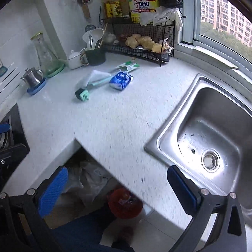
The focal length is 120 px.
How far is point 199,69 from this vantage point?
1.395 feet

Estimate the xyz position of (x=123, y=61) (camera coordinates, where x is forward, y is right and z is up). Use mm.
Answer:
(495, -7, 306)

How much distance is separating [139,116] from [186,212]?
260mm

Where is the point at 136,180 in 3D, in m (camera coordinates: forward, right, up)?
(0.218, 0.022, -0.108)

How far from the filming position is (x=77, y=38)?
46.3 cm

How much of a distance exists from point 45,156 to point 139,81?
1.263ft

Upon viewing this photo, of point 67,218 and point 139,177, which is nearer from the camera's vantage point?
point 139,177

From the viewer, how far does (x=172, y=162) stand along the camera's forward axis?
0.23 meters

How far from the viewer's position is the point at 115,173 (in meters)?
0.23

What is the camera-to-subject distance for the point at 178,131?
0.897 feet

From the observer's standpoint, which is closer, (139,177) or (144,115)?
(139,177)

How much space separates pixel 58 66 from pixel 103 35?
11.74 inches

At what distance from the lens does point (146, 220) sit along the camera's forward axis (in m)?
0.69

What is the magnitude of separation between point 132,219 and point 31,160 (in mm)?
851

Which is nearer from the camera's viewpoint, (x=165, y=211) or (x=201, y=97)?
(x=165, y=211)

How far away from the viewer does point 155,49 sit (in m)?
0.40

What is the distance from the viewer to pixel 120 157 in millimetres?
249
